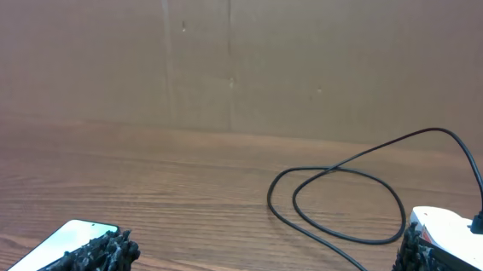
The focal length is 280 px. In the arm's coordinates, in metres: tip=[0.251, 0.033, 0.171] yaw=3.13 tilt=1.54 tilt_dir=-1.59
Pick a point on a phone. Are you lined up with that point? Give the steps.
Phone: at (78, 231)
Where the gripper would land if lowered vertically: below the image
Gap right in the image: about -0.224 m
Gap up in the image: about 0.185 m
Image right, in the arm's axes = (cos(yaw), sin(yaw)) = (cos(3.13), sin(3.13)) = (-1.000, 0.012)
Image up, in the arm's axes = (-sin(yaw), cos(yaw)) = (-0.012, -1.000)
Move = gap right * image right + gap up * image up = -0.224 * (-1.000, 0.012) + 0.185 * (-0.012, -1.000) = (0.222, -0.188) m
Goal = tip + move = (0.251, 0.033) + (0.222, -0.188) = (0.473, -0.155) m
Distance to move = sqrt(0.222^2 + (-0.188)^2) = 0.291 m
Lined up (within 0.02 m)? 0.291 >= 0.02, so no
